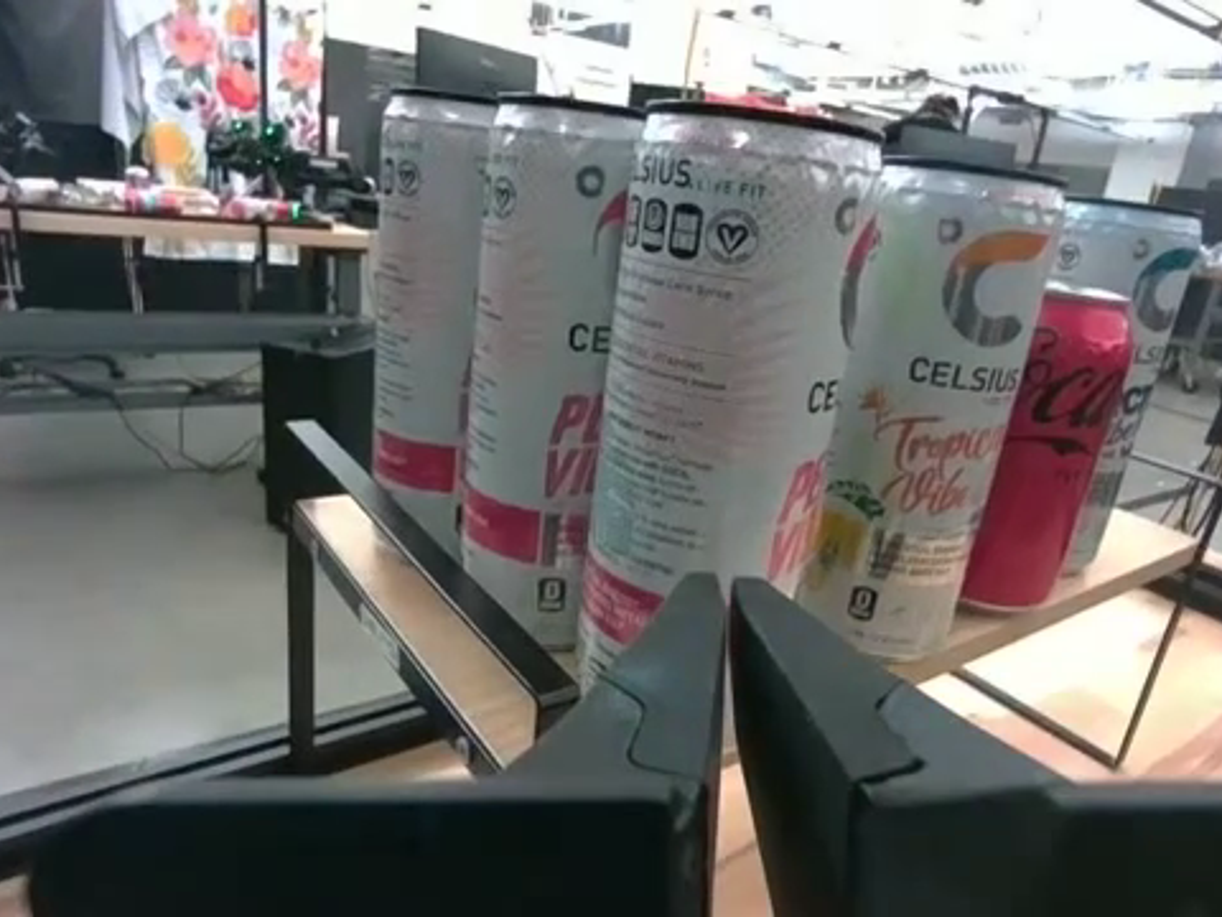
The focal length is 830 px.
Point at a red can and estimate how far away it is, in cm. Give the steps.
Pixel: (1078, 368)
Edge pixels: (1008, 609), (1099, 291)
Apparent span = √((1099 − 1008)² + (609 − 291)²) = 331 px
Real span ≈ 11.9 cm
Depth = focal length × real span ÷ apparent span = 830 × 11.9 ÷ 331 = 29.8 cm
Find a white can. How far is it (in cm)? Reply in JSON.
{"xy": [436, 123], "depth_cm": 24.0}
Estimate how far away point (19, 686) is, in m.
1.637
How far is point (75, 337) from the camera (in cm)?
230.9
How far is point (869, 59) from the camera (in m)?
4.579
